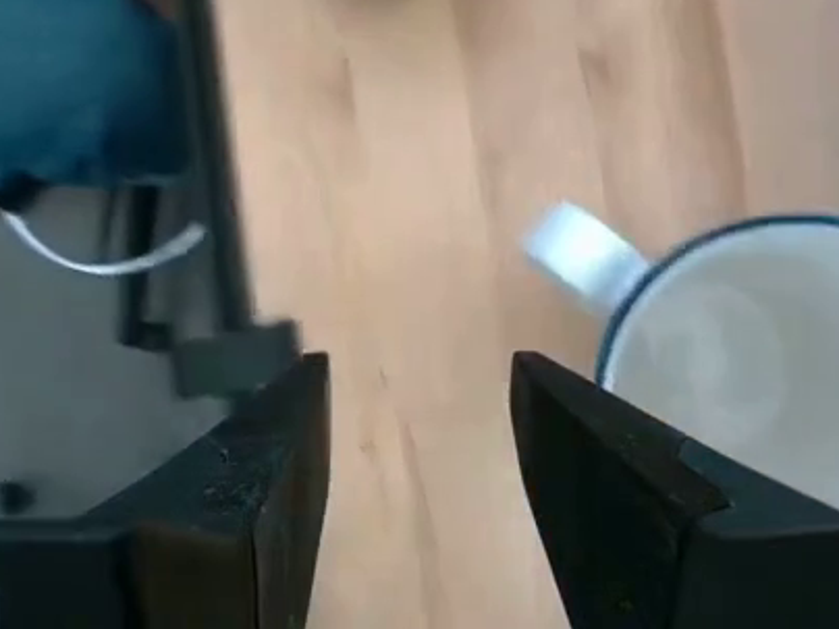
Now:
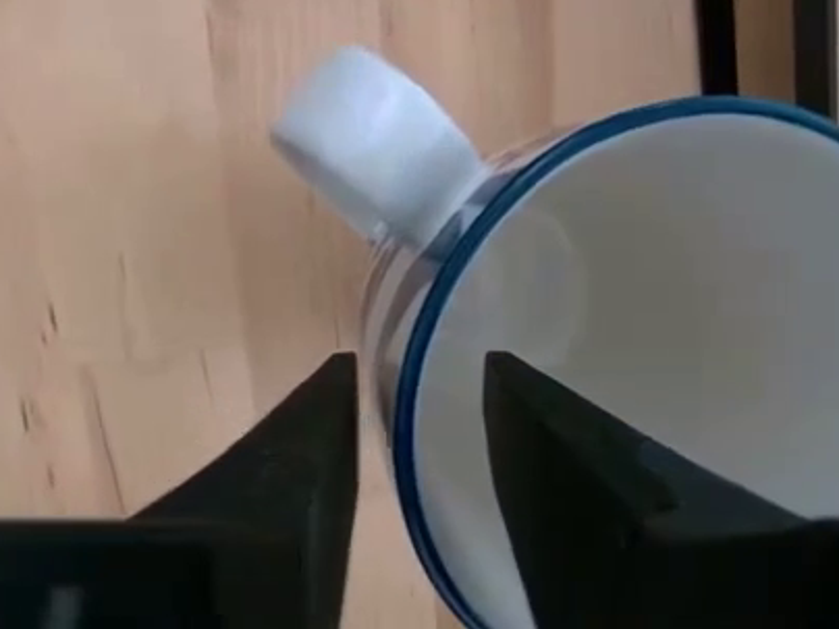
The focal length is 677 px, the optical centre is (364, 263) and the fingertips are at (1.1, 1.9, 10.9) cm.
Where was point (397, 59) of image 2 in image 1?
[614, 190]
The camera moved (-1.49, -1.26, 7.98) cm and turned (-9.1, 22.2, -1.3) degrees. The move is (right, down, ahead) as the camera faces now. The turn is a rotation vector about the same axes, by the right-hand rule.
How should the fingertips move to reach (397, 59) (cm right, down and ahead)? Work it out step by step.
Match in image 1: (614, 190)
Lens distortion: small
Without the rotation = (614, 190) rotated by (9.1, -22.2, 1.3) degrees = (346, 88)
Disparity in x = 346 − 397 = -51 px
Pixels from centre = 346 − 364 = -18 px
Depth = (focal length × move right − pixels from centre × move ahead) ÷ disparity = (677 × (-1.49) − (-18) × 7.98) ÷ (-51) = (-1008.73 − (-143.64)) ÷ (-51) = -865.09 ÷ (-51) = 17.0 cm
Right of the camera = (x − centre x) × depth ÷ focal length = (397 − 364) × 17.0 ÷ 677 = 0.8 cm
Down from the camera = (y − centre y) × depth ÷ focal length = (59 − 263) × 17.0 ÷ 677 = -5.1 cm
Offset = (right, down, depth) − fingertips = (0.8, -5.1, 17.0) − (1.1, 1.9, 10.9) = (-0.3, -7.0, 6.1) cm
Between the fingers? no
